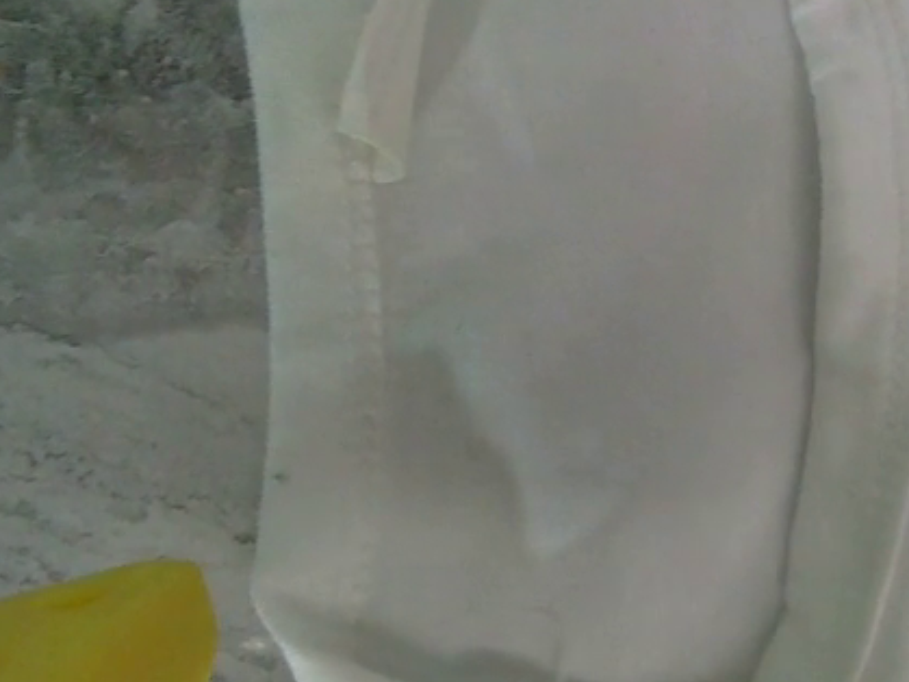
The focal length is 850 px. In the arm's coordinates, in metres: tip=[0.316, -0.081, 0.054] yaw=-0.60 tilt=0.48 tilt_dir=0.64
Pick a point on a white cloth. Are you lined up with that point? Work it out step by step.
White cloth: pixel (643, 500)
Spot straight below the gripper: (547, 517)
Offset right in the picture ≈ 0.016 m
Offset up in the picture ≈ 0.002 m
Picture right, in the arm's axes = (cos(yaw), sin(yaw)) = (cos(-0.60), sin(-0.60)) = (0.825, -0.565)
Picture up, in the arm's axes = (-sin(yaw), cos(yaw)) = (0.565, 0.825)
Move = offset right * picture right + offset up * picture up = 0.016 * (0.825, -0.565) + 0.002 * (0.565, 0.825) = (0.014, -0.007) m
Goal = tip + move = (0.316, -0.081) + (0.014, -0.007) = (0.330, -0.088) m
Distance to move = sqrt(0.014^2 + (-0.007)^2) = 0.016 m
Lined up (within 0.02 m)? 0.016 < 0.02, so yes
